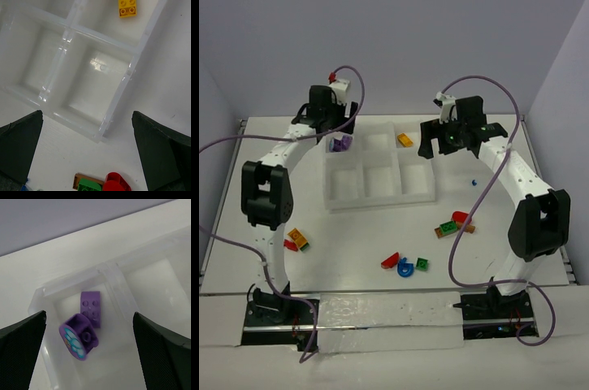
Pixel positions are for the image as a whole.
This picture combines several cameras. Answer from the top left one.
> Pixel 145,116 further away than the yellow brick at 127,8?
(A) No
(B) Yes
(A)
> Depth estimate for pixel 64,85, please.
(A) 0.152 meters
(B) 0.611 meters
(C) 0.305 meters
(C)
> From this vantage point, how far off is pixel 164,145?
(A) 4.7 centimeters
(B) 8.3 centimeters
(B)
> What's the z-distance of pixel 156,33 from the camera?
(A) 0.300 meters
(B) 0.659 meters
(A)
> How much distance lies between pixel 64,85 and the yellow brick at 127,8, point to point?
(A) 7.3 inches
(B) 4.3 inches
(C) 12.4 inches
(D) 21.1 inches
(A)
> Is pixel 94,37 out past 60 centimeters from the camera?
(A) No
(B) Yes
(A)
